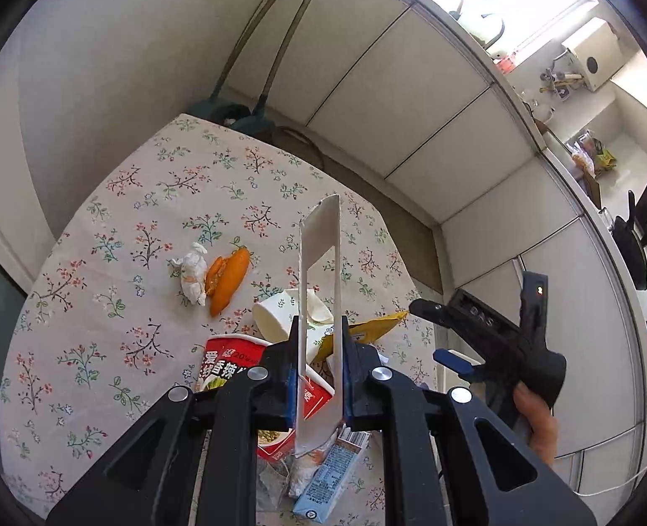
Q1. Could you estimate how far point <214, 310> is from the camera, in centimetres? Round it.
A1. 26 cm

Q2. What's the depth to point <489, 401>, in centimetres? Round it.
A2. 16 cm

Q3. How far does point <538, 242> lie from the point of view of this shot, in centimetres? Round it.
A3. 71 cm

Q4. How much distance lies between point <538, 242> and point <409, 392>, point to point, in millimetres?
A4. 1014 mm

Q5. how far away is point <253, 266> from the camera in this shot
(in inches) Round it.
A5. 13 in

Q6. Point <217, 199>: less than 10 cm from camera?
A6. no

